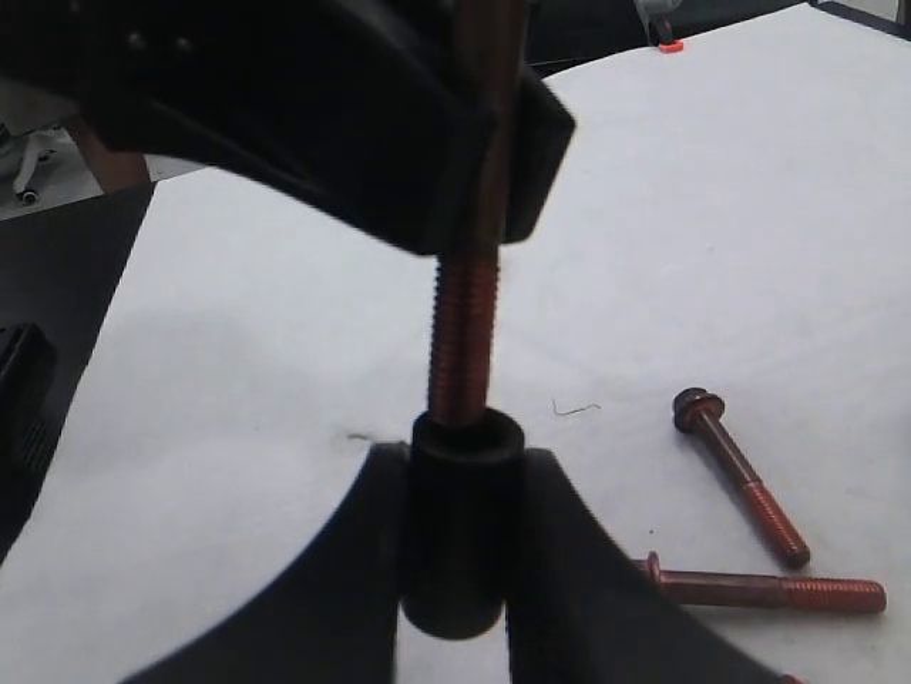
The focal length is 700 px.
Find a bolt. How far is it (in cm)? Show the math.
Position in the image: (698, 406)
Endpoints: (684, 390), (800, 566)
Size in pixels = sqrt((800 - 684)^2 + (566 - 390)^2) = 211 px
True size: about 7.4 cm
Distance = focal length * true size / size in pixels = 700 * 7.4 / 211 = 24.5 cm
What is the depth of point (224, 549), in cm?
27.9
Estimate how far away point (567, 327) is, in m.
0.34
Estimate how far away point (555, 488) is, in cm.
9.7
